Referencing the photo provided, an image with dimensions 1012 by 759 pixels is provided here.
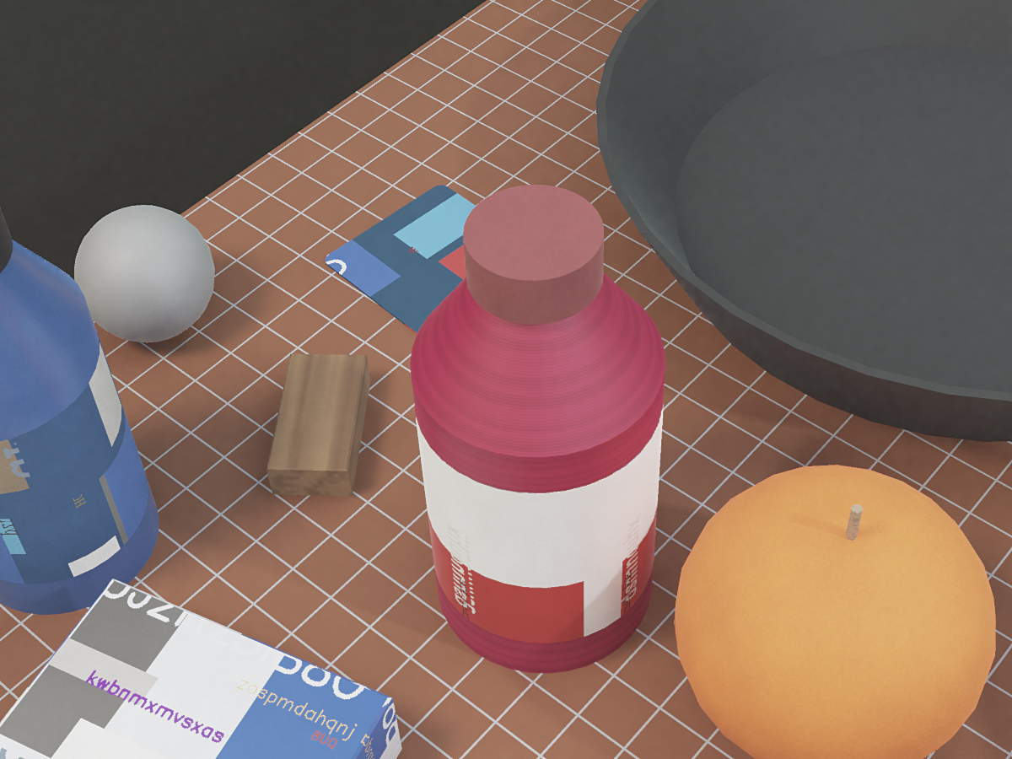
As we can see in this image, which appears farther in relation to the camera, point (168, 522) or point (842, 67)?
point (842, 67)

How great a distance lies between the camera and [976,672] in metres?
0.344

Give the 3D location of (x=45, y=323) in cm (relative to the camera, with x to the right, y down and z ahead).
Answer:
(-10.9, -1.3, 36.2)

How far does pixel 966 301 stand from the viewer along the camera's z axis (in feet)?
1.580

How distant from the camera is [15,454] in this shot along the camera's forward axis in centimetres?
37.1

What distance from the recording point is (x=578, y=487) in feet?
1.133

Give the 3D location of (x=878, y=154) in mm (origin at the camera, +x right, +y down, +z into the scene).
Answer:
(129, -78, 530)

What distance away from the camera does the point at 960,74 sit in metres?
0.558

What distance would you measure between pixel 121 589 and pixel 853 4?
0.344 m

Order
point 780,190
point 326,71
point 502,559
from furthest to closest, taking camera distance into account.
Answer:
point 326,71
point 780,190
point 502,559

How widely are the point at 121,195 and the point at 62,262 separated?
4.7 cm

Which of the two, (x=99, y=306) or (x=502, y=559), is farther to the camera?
(x=99, y=306)

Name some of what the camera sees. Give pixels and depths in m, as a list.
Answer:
- ball (145, 273): 0.458 m

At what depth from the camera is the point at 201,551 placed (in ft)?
1.421

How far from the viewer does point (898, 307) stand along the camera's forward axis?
18.94 inches

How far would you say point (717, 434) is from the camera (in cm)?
45.5

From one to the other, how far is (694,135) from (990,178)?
0.102m

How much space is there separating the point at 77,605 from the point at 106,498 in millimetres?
38
